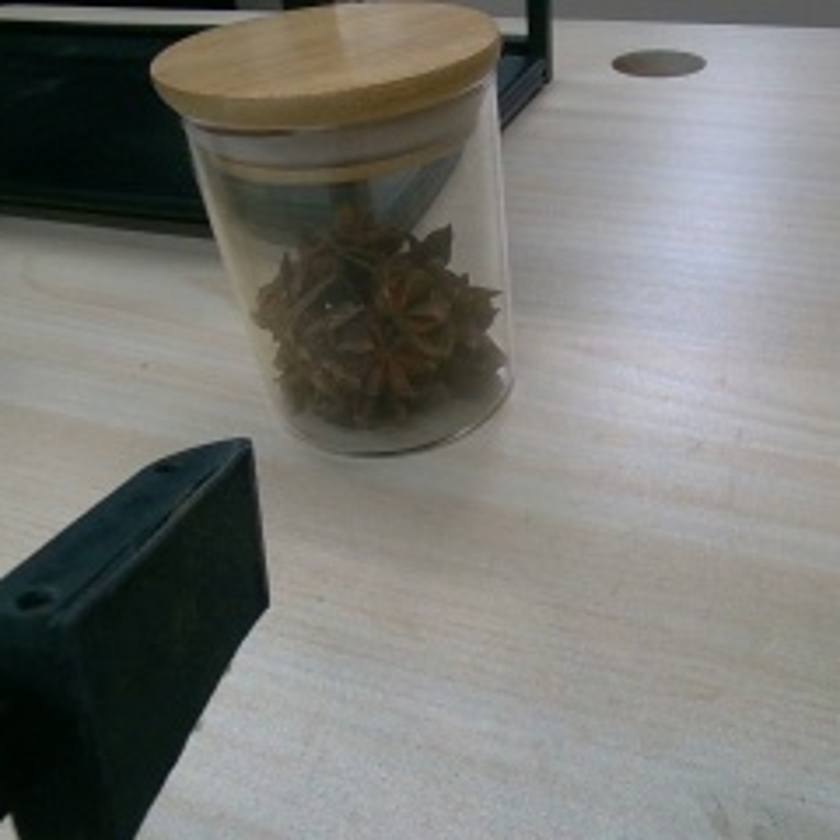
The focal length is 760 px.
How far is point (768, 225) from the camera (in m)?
0.261
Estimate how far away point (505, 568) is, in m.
0.157
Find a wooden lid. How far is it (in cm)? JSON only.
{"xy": [334, 64], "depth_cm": 13.8}
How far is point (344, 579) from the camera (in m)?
0.157
